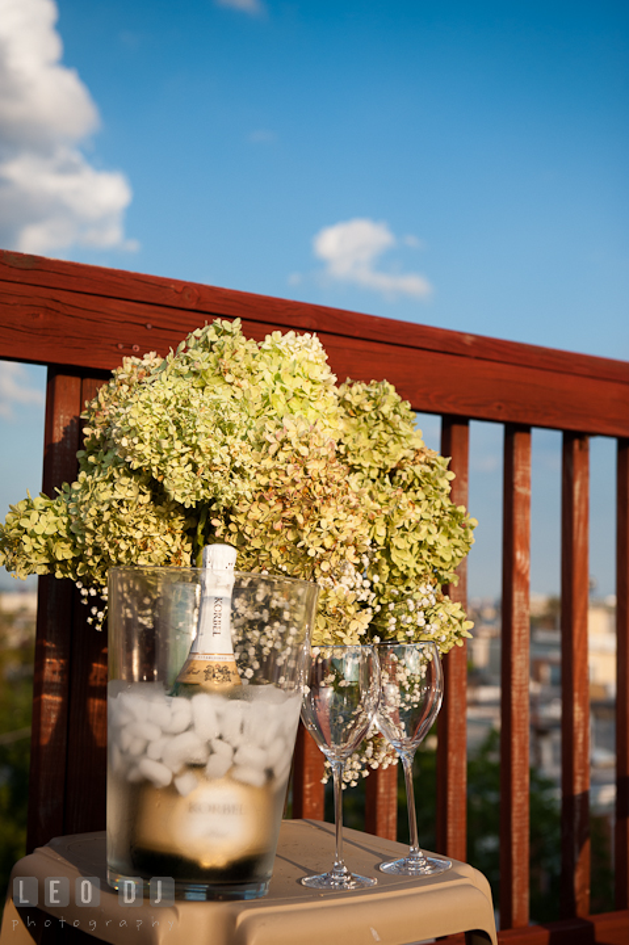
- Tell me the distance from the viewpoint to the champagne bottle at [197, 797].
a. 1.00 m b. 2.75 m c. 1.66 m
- a. 1.00 m
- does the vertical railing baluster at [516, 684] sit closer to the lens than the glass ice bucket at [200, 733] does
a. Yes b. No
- b. No
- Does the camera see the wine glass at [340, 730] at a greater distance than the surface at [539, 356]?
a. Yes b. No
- b. No
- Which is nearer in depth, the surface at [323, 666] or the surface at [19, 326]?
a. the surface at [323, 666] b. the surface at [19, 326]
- a. the surface at [323, 666]
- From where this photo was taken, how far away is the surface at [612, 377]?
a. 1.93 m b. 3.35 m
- a. 1.93 m
